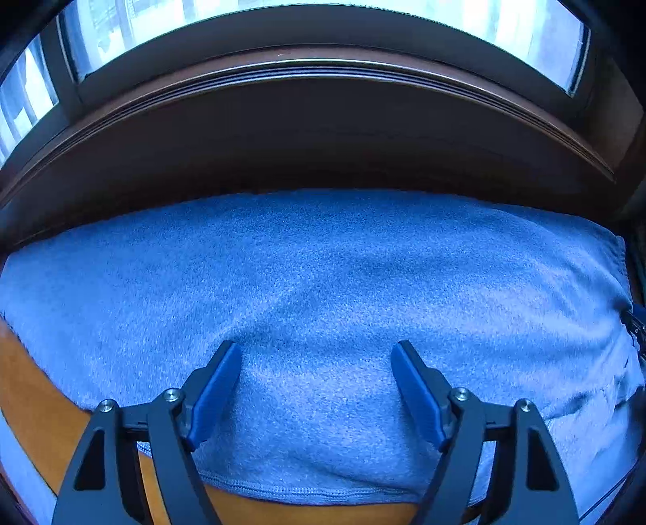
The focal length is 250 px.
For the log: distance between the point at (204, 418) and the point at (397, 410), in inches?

roughly 3.4 inches

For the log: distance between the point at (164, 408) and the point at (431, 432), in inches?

roughly 3.5 inches

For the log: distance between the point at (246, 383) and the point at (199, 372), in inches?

roughly 1.3 inches

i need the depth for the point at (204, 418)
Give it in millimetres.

roughly 68 millimetres

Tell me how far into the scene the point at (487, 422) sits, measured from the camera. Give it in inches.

roughly 2.2 inches

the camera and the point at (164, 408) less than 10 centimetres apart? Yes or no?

yes

